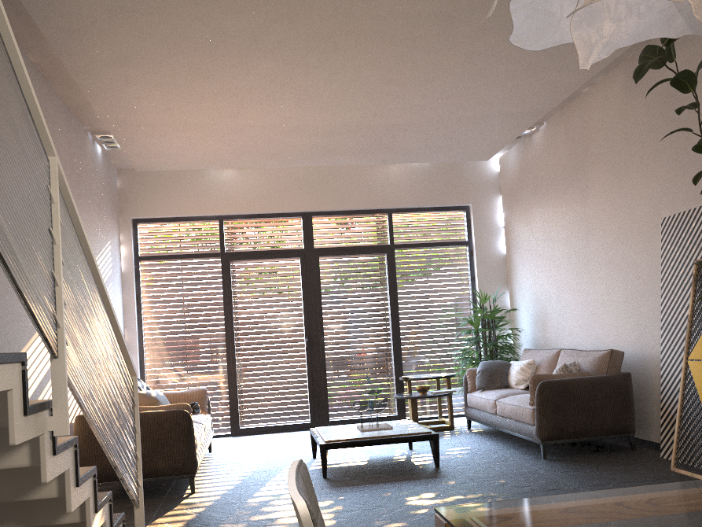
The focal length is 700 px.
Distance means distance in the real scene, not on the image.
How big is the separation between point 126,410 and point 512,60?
14.1 ft

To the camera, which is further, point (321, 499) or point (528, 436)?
point (528, 436)

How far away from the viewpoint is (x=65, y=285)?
2584 millimetres

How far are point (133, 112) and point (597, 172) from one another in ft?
15.0

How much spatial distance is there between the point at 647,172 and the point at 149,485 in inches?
204

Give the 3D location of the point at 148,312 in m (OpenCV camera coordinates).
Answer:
(-2.64, 0.64, 9.09)

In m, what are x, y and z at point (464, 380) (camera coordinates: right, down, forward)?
(1.35, 1.39, 8.20)

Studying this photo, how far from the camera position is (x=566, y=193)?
7.77m

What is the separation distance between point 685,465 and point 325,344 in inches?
196

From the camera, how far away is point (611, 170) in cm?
680

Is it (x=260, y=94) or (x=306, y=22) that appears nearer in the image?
(x=306, y=22)

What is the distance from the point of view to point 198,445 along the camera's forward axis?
5867 millimetres

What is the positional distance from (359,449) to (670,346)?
3.24 meters

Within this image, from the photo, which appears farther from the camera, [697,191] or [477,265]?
[477,265]

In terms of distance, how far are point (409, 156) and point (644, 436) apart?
4.38 meters

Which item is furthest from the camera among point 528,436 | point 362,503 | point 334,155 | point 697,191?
point 334,155

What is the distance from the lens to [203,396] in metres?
7.59

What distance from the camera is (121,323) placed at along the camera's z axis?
28.4 feet

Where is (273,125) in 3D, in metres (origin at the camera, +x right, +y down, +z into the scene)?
(-0.80, -1.42, 7.31)

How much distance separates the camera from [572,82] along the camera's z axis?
21.7 ft

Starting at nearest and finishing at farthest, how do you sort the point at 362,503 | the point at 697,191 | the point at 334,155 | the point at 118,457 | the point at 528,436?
1. the point at 118,457
2. the point at 362,503
3. the point at 697,191
4. the point at 528,436
5. the point at 334,155

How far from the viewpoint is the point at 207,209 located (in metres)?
9.17

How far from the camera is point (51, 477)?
7.91 ft
